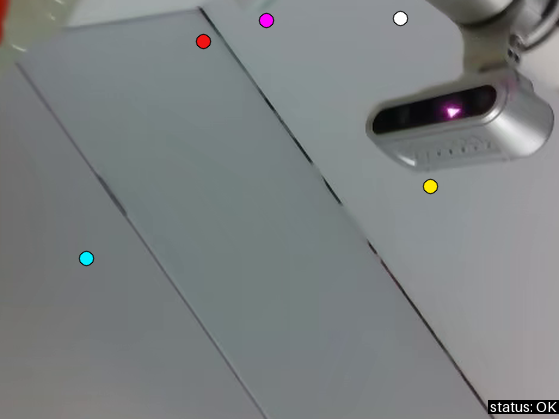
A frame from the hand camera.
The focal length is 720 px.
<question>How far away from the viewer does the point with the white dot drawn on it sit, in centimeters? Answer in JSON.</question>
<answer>{"answer_cm": 94.7}</answer>
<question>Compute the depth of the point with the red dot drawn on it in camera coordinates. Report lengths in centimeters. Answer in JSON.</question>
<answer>{"answer_cm": 100.4}</answer>
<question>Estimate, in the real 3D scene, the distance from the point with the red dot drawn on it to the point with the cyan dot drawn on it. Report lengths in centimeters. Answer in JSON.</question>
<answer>{"answer_cm": 47.0}</answer>
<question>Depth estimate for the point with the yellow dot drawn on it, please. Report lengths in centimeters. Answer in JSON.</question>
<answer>{"answer_cm": 99.3}</answer>
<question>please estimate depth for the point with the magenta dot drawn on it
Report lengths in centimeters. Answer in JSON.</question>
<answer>{"answer_cm": 101.7}</answer>
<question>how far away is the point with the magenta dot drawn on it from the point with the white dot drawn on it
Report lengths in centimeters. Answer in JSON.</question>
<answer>{"answer_cm": 18.8}</answer>
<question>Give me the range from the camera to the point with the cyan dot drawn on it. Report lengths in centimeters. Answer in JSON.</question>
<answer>{"answer_cm": 63.1}</answer>
